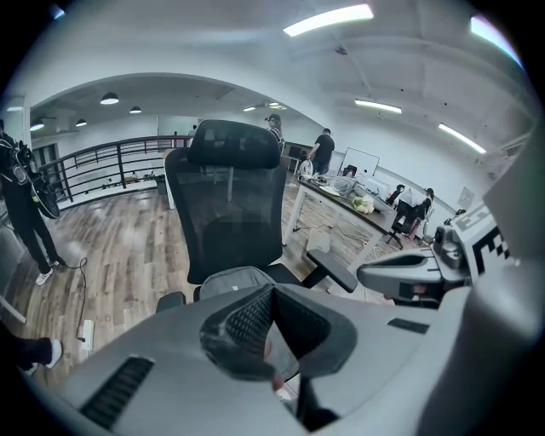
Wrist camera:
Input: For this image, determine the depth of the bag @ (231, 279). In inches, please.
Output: 20.3 in
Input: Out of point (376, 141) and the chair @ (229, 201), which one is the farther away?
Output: Point (376, 141)
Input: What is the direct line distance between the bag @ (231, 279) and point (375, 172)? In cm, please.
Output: 513.2 cm
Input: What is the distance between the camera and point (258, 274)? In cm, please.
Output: 56.7 cm
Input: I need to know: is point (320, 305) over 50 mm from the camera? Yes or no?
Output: Yes
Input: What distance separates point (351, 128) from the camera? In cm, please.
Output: 362.8 cm
